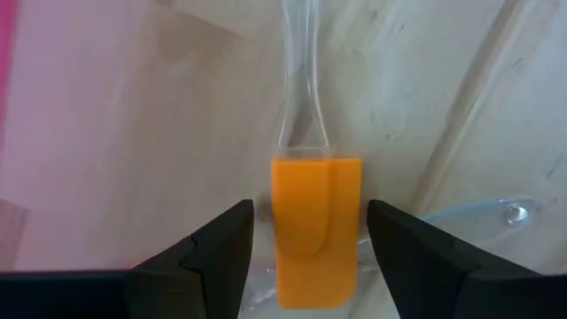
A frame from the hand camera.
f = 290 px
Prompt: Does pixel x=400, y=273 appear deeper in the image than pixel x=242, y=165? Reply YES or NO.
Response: NO.

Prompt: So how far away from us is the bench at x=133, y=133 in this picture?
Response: 10.8 cm.

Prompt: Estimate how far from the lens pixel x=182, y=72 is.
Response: 10.2 cm.

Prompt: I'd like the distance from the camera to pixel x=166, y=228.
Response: 11.5 cm.

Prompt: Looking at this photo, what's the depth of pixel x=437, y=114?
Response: 10.0 cm.

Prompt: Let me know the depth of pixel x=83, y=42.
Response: 10.2 cm.

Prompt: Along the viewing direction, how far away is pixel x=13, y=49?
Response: 10.4 cm.

